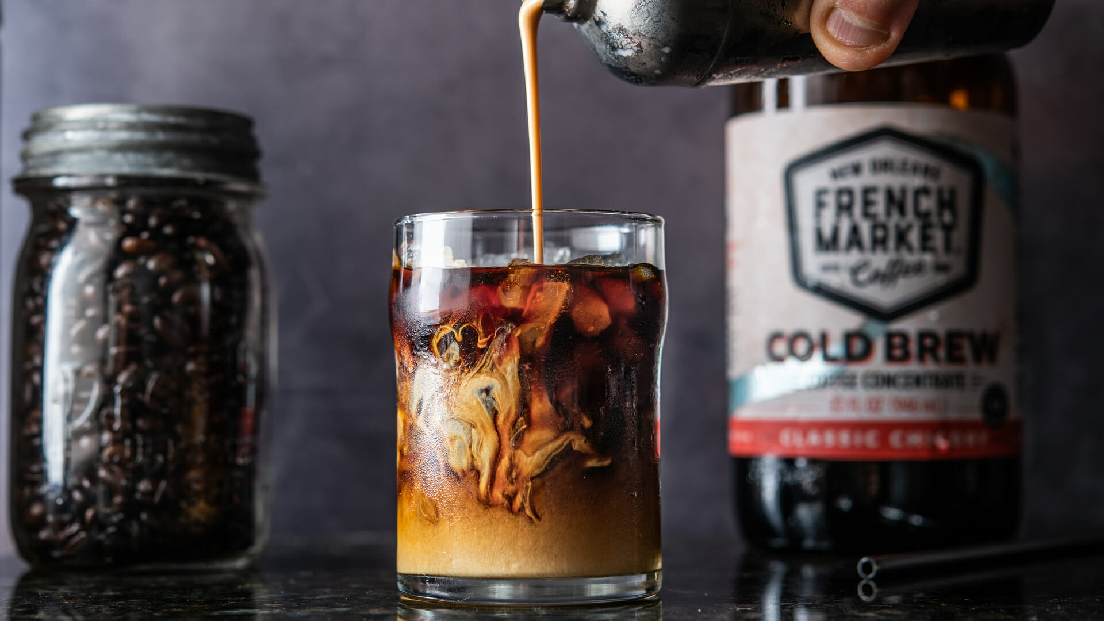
Question: What is the maximum extent of the glass jar of coffee beans @ (x=139, y=339)?
Answer: about 0.140 m

Question: Compute the real length of the drinking glass.
Answer: about 0.100 m

Question: The french market cold brew bottle @ (x=876, y=307) less wide than 0.04 m?
Answer: nope

Question: For the drinking glass, is its width over 0.14 m?
Answer: nope

Question: Estimate the distance between the camera and the french market cold brew bottle @ (x=876, y=307).
Answer: about 0.566 m

